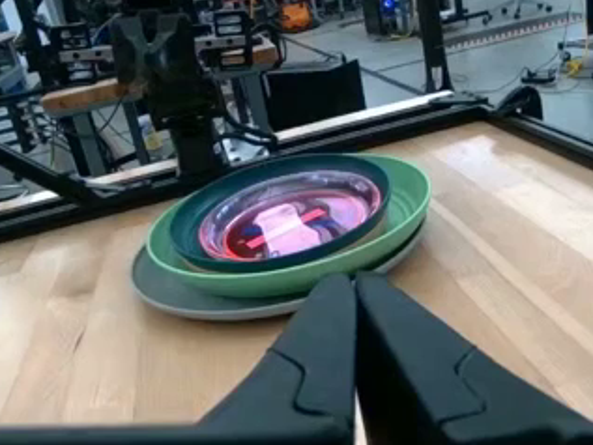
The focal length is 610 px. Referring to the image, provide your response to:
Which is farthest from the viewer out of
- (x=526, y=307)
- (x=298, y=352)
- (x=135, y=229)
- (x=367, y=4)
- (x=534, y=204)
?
(x=367, y=4)

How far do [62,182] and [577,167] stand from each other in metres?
0.56

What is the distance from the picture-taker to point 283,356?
7.3 cm

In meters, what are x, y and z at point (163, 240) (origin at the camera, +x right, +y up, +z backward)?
(-0.113, -0.015, -0.516)

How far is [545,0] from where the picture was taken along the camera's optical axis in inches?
193.90

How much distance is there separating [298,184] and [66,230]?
0.30 m

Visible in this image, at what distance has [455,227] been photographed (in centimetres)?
50.2

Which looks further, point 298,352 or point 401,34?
point 401,34

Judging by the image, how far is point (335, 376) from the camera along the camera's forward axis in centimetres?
6.7

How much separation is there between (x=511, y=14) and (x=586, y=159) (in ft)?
16.21

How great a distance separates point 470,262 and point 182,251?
0.714ft

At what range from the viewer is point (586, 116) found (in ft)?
10.38

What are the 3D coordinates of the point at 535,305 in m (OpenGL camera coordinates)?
(0.149, -0.052, -0.381)

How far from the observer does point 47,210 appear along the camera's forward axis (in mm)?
730

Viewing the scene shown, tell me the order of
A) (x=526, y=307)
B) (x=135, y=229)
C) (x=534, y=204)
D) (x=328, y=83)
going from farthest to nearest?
(x=328, y=83)
(x=135, y=229)
(x=534, y=204)
(x=526, y=307)

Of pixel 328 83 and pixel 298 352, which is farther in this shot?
pixel 328 83

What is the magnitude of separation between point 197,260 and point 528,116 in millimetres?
450

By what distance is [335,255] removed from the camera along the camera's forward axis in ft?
1.41

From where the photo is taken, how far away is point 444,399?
6.3 centimetres

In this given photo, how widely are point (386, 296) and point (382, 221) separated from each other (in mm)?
390

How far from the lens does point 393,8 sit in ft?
15.69

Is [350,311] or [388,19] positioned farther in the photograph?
[388,19]

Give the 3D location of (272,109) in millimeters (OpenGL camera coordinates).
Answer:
(-106, 492, -2624)
